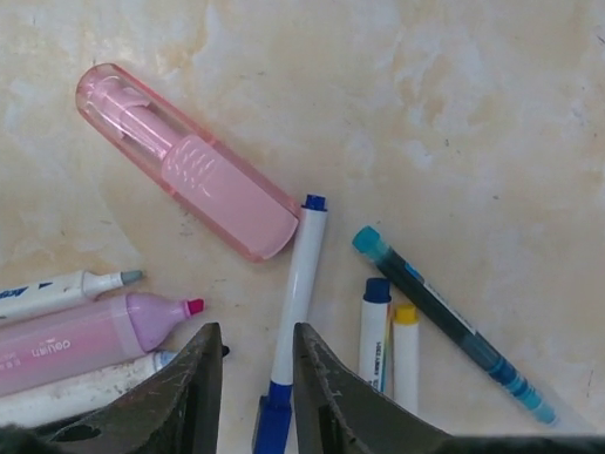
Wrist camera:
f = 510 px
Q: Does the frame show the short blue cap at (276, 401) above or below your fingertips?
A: below
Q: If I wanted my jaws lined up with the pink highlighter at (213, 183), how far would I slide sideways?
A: left 1.5 cm
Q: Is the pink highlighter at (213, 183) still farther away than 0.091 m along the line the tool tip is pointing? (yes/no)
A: no
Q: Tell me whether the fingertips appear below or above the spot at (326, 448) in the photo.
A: above
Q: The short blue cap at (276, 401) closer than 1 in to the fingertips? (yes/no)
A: no
